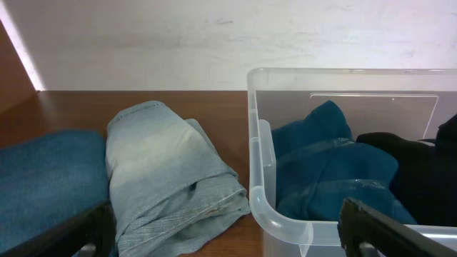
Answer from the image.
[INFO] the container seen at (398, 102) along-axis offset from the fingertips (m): 0.268
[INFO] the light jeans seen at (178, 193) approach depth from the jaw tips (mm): 131
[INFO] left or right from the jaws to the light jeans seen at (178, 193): left
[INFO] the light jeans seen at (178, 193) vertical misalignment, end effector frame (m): down by 0.107
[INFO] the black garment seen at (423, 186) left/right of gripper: right
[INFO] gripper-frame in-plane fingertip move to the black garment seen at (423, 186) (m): right by 0.202; down by 0.086
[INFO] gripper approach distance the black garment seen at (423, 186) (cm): 11.7
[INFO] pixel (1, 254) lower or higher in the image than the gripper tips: lower
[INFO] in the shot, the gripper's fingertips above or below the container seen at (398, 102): below
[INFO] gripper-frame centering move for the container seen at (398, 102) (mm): right by 263; down by 47
